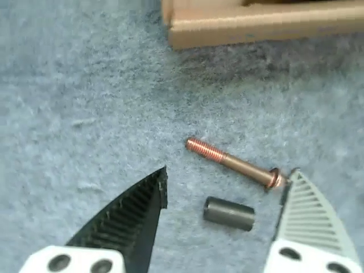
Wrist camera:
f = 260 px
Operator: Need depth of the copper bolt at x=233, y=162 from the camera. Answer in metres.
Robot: 0.181 metres
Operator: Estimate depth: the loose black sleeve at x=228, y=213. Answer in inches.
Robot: 7.0 inches
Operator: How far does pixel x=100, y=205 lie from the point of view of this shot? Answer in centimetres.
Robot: 19.6 centimetres
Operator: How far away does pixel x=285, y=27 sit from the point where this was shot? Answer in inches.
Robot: 5.3 inches
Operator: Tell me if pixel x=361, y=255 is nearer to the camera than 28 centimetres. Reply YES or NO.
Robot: YES
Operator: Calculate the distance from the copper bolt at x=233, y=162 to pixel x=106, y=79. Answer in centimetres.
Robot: 10.8 centimetres
